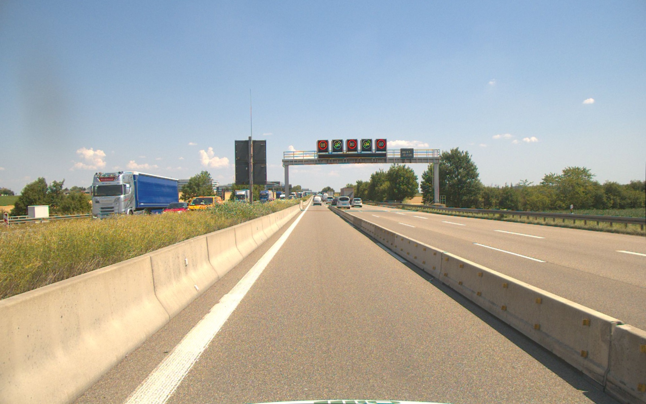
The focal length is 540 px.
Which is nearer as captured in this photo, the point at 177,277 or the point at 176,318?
the point at 176,318

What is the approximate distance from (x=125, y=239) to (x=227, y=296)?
6.73ft

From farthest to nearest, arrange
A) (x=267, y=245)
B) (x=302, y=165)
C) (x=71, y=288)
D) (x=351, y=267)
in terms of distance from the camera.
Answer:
(x=302, y=165) > (x=267, y=245) > (x=351, y=267) > (x=71, y=288)

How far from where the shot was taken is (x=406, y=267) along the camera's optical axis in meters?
12.6

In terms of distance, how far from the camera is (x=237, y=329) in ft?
21.2

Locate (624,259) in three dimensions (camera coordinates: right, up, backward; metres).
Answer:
(7.99, -1.55, -14.66)

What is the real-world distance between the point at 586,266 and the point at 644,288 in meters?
3.37

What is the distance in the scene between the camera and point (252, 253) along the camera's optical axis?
15436mm

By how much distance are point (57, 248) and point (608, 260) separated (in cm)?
1333

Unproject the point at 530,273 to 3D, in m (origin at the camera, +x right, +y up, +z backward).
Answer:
(4.33, -1.52, -11.62)

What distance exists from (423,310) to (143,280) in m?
3.76

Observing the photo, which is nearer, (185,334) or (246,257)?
(185,334)

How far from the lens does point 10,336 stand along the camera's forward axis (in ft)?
11.8

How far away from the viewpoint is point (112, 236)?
23.1 feet

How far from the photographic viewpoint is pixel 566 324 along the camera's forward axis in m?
5.36

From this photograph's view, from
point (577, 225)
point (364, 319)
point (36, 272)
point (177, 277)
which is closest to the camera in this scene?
point (36, 272)

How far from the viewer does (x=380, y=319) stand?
7.04 meters

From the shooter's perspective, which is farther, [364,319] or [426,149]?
[426,149]

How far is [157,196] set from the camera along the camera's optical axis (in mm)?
49170

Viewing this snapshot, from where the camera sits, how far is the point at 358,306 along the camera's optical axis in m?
7.95

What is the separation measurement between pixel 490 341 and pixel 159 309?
3.93 metres

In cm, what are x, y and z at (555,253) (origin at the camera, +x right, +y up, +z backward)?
(687, -157, -1643)

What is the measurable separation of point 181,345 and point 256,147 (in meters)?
26.5
